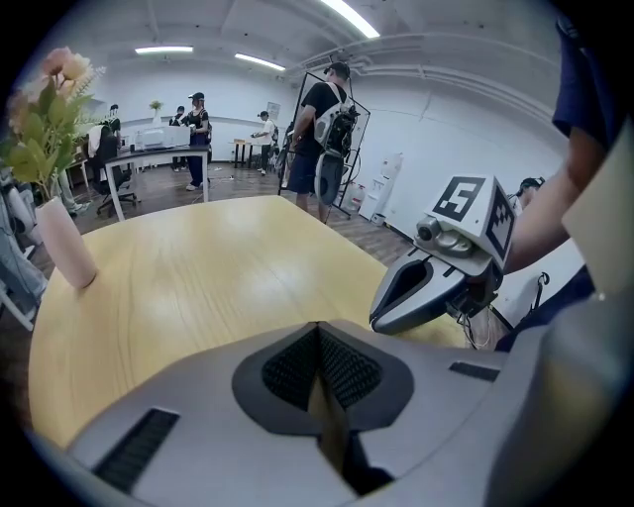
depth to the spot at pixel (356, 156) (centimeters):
206
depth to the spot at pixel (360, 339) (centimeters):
7
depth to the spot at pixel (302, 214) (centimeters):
40
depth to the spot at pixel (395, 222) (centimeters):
257
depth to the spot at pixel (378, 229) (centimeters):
258
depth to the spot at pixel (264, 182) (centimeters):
305
